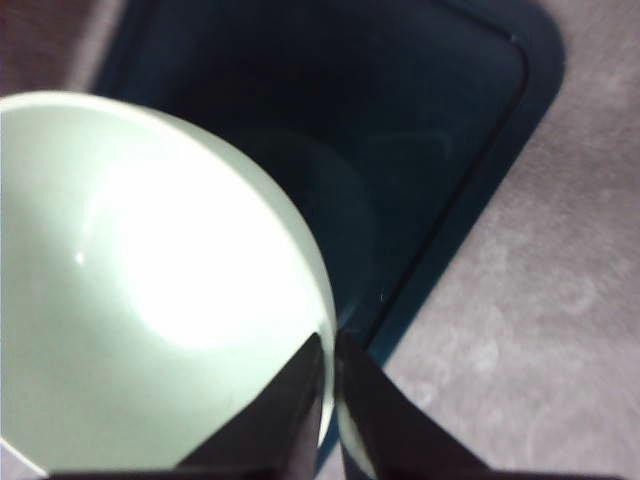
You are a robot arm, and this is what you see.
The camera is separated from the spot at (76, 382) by 161 millimeters.
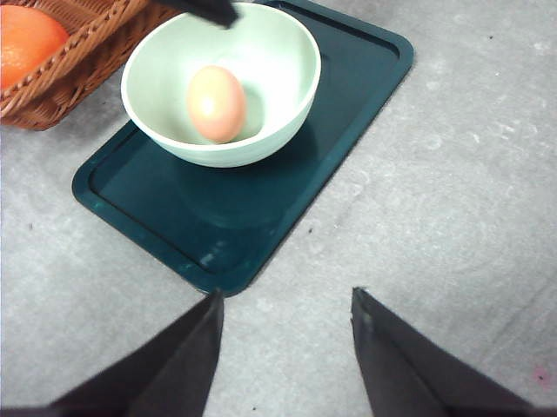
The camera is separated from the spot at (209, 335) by 104 millimeters.
